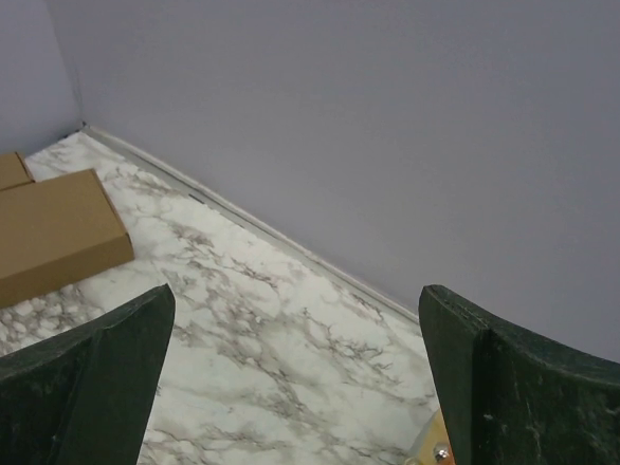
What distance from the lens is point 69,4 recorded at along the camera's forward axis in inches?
29.82

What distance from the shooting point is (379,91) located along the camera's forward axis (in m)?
0.54

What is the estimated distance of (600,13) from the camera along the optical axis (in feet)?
1.24

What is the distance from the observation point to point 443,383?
0.405 feet

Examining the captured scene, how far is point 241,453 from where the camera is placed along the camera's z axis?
0.55 m

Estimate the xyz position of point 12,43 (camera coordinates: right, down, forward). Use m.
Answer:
(-0.544, -0.345, 0.767)

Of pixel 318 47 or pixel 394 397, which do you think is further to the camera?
pixel 394 397

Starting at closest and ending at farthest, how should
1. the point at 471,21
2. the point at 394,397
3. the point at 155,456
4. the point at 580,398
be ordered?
the point at 580,398
the point at 471,21
the point at 155,456
the point at 394,397

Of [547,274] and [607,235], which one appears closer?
[607,235]

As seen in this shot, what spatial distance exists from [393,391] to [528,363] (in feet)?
2.01

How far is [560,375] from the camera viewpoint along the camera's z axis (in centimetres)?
6.7

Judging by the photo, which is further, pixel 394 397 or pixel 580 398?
pixel 394 397

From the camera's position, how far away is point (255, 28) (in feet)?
1.90

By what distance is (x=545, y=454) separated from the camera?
0.07 metres

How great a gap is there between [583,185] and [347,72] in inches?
12.45

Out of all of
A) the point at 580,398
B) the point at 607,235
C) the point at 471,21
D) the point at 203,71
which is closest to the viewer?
the point at 580,398

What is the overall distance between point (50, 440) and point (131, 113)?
34.83 inches

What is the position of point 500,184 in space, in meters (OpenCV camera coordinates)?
(0.242, -0.061, 0.524)

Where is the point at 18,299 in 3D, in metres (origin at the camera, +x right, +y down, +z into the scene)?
(-0.447, 0.103, 0.635)

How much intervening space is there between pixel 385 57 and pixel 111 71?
22.45 inches

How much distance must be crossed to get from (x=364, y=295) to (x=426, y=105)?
0.36 m

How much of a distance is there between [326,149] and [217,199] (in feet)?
0.99

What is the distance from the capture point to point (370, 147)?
1.957ft
